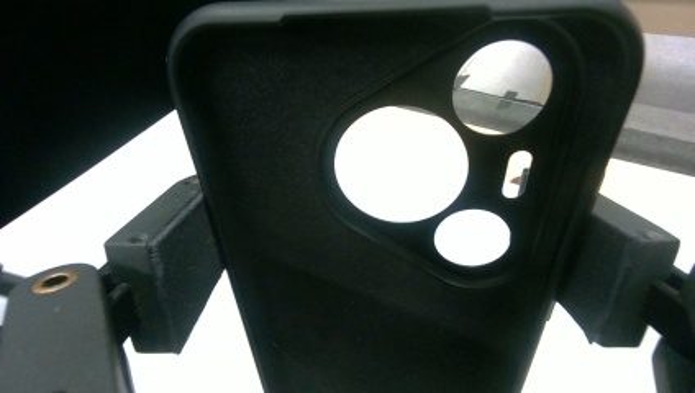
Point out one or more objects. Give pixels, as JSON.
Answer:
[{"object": "black phone case", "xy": [394, 213]}]

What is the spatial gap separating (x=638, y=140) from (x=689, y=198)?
1.17 meters

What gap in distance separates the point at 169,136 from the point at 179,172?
99 millimetres

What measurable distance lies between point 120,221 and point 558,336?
48.3cm

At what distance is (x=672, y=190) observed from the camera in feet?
1.18

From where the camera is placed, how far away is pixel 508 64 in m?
1.67

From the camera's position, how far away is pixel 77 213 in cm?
46.6

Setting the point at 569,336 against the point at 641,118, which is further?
the point at 641,118

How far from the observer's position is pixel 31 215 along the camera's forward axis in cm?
47.9

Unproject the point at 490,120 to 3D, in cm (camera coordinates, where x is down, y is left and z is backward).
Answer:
(-30.4, -57.6, -142.3)

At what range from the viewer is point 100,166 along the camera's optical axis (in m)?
0.53

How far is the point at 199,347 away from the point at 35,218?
0.34m

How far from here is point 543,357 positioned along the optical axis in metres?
0.27

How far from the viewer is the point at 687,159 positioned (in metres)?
1.17

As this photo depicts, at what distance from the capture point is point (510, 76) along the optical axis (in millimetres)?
1592

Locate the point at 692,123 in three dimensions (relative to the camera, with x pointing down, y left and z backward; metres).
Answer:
(-0.260, -1.235, -1.268)

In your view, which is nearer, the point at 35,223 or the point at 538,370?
the point at 538,370

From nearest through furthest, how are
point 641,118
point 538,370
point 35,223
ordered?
1. point 538,370
2. point 35,223
3. point 641,118
